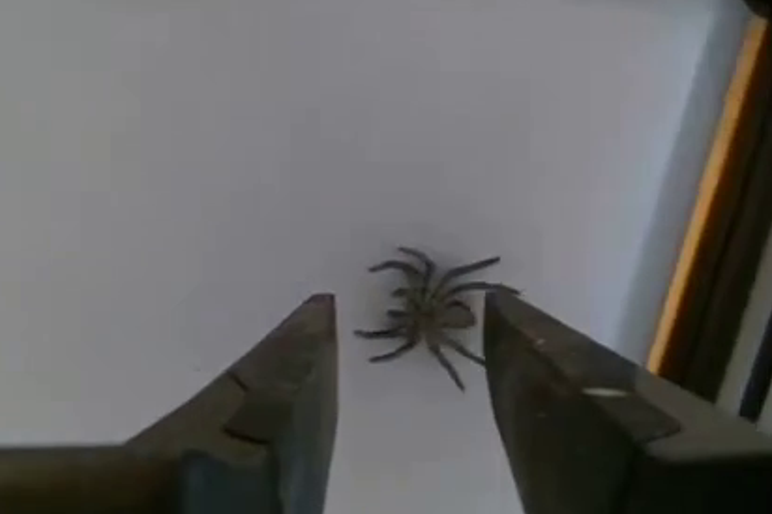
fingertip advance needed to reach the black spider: 0.03 m
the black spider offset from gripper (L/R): right by 0.01 m
